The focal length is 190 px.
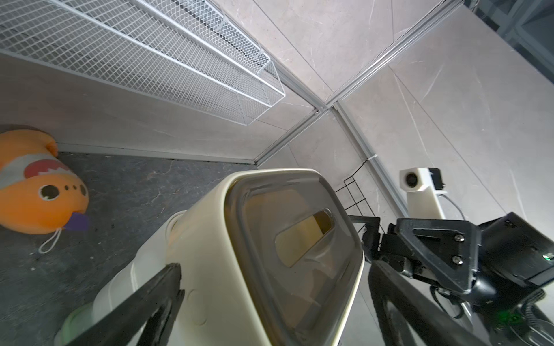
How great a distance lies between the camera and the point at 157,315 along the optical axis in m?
0.08

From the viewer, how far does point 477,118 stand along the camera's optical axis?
0.59 meters

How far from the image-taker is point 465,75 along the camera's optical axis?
2.005 feet

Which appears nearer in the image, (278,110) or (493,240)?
(493,240)

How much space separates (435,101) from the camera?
65.1cm

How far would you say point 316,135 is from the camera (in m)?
0.88

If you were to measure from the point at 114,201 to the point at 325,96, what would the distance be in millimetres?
761

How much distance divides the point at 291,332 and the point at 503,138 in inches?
31.98

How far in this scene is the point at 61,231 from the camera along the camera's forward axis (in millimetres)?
364

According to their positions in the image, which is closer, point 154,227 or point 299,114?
point 154,227

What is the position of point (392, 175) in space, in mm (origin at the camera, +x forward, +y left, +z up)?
(713, -427, -34)

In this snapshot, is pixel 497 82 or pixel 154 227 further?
pixel 497 82

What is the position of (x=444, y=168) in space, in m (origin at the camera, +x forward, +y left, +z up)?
(0.632, -0.548, -0.009)

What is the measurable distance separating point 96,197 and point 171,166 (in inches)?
8.13

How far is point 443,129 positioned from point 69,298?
3.307ft

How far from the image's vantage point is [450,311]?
0.28m

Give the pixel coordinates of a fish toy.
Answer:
[39,185]

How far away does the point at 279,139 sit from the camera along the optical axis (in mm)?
945
